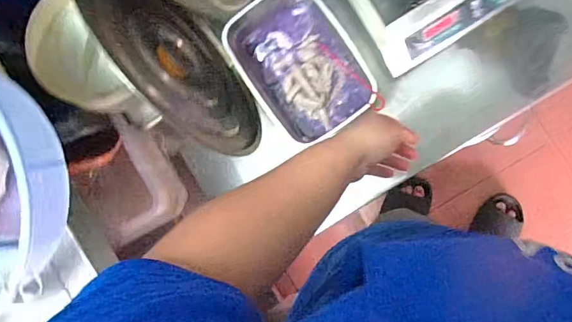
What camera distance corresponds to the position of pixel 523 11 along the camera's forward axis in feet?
2.44

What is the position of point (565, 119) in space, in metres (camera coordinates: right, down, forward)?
(0.728, -0.109, 1.123)

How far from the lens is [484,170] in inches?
47.60

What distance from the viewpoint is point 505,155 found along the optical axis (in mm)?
1176

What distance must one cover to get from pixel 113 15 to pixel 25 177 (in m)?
0.26

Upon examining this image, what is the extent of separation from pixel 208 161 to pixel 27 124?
0.45 meters

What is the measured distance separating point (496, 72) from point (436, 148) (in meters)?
0.17

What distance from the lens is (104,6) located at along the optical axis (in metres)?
0.59

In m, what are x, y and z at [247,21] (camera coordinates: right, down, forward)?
(-0.070, -0.259, 0.850)

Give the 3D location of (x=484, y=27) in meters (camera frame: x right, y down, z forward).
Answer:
(0.351, -0.235, 0.772)

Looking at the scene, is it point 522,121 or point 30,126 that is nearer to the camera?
point 30,126

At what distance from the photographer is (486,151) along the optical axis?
1201 mm

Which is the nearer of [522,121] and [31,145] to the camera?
[31,145]

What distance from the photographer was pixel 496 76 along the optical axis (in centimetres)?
79.1

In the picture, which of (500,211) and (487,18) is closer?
(487,18)

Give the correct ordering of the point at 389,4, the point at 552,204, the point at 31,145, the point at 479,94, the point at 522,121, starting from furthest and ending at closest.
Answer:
the point at 552,204 > the point at 522,121 > the point at 479,94 > the point at 389,4 > the point at 31,145

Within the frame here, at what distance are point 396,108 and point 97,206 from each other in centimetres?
58.5

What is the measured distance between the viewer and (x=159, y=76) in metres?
0.64

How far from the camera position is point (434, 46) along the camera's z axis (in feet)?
2.49

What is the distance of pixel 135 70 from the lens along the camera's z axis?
595mm

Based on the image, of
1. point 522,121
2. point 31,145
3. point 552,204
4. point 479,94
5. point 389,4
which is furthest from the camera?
point 552,204

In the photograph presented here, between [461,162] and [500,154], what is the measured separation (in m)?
0.10

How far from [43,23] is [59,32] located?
0.03 metres
